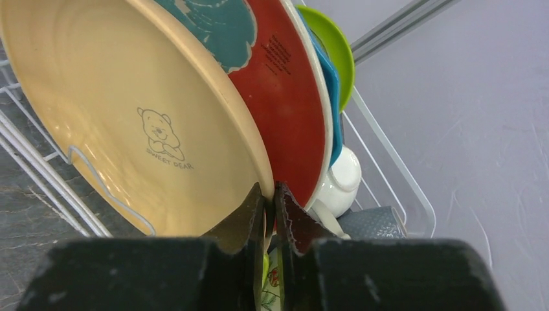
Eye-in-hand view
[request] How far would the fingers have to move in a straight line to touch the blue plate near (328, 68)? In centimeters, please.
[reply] 7.7
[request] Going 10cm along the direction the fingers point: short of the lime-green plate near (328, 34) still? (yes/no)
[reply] yes
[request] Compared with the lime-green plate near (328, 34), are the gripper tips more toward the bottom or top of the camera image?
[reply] bottom
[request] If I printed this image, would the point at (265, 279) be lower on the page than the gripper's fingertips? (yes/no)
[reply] yes
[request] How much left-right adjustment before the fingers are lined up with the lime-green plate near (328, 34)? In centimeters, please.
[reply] right by 6.0
